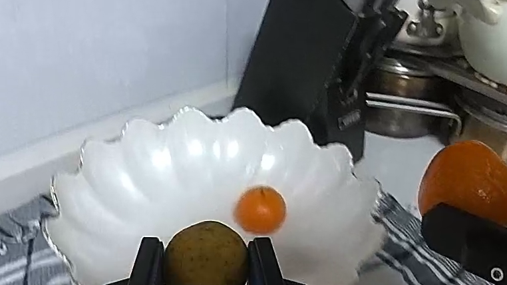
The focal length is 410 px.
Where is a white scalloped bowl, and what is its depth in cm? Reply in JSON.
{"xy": [156, 180], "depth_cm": 42.8}
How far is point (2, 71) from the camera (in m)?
0.365
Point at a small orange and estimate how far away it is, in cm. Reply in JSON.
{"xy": [259, 210], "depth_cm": 36.5}
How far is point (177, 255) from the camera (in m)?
0.112
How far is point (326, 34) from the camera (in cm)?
37.8
